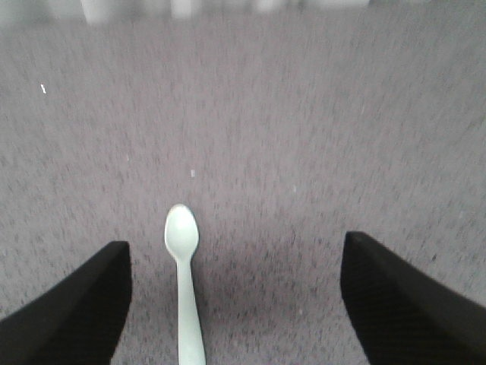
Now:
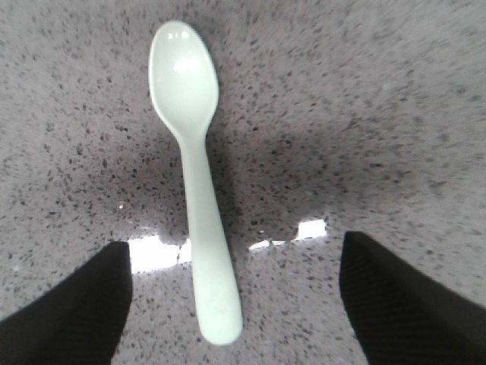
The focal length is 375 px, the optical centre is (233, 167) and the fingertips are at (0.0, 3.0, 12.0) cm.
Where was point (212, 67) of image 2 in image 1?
[196, 226]
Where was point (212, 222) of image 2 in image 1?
[190, 305]
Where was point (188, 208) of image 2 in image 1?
[178, 298]
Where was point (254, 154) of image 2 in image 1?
[215, 270]
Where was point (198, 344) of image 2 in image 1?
out of view
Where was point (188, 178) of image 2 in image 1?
[180, 280]
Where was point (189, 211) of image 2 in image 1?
[179, 300]
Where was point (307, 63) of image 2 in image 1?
[243, 225]
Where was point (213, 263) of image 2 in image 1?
[190, 331]
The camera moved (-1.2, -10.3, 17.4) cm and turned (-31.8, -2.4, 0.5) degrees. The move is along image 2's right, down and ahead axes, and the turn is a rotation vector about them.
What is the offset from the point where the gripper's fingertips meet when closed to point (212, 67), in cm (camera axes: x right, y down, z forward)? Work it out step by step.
Same point in image 1: (196, 226)
Lens distortion: small
Corrected for the turn = (196, 226) rotated by (31.8, 2.4, -0.5) degrees = (210, 9)
Parallax in y = 9 − 67 = -58 px
Pixels from centre = 9 − 167 = -158 px
Depth = (focal length × move down − pixels from centre × move ahead) / parallax = (375 × (-10.3) − (-158) × 17.4) / (-58) = (-3862.5 − (-2749.2)) / (-58) = -1113.3 / (-58) = 19.2 cm
Right of the camera = (x − centre x) × depth / focal length = (212 − 233) × 19.2 / 375 = -1.1 cm
Down from the camera = (y − centre y) × depth / focal length = (67 − 167) × 19.2 / 375 = -5.1 cm
Offset = (right, down, depth) − fingertips = (-1.1, -5.1, 19.2) − (0.0, 3.0, 12.0) = (-1.1, -8.1, 7.2) cm
Would closing now pinch that exact spot? no
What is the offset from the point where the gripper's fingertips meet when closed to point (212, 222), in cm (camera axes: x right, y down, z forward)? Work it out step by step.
Same point in image 1: (190, 305)
Lens distortion: small
Corrected for the turn = (190, 305) rotated by (31.8, 2.4, -0.5) degrees = (208, 90)
Parallax in y = 90 − 222 = -132 px
Pixels from centre = 90 − 167 = -77 px
Depth = (focal length × move down − pixels from centre × move ahead) / parallax = (375 × (-10.3) − (-77) × 17.4) / (-132) = (-3862.5 − (-1339.8)) / (-132) = -2522.7 / (-132) = 19.1 cm
Right of the camera = (x − centre x) × depth / focal length = (212 − 233) × 19.1 / 375 = -1.1 cm
Down from the camera = (y − centre y) × depth / focal length = (222 − 167) × 19.1 / 375 = 2.8 cm
Offset = (right, down, depth) − fingertips = (-1.1, 2.8, 19.1) − (0.0, 3.0, 12.0) = (-1.1, -0.2, 7.1) cm
Would closing now pinch that exact spot? no
